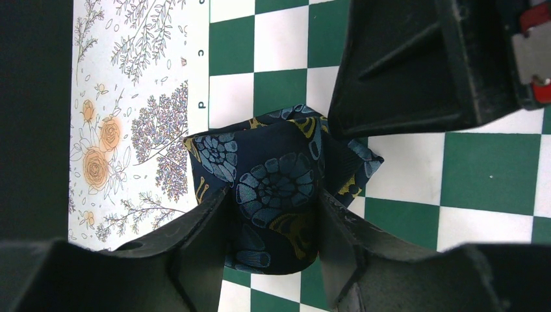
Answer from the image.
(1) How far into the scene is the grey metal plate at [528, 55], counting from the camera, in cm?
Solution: 5.6
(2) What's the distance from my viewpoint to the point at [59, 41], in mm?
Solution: 261
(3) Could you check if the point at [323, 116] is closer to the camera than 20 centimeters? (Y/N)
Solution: Y
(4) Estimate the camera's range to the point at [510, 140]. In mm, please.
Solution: 128
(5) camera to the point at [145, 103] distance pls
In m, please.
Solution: 0.231
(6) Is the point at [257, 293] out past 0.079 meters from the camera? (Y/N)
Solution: Y
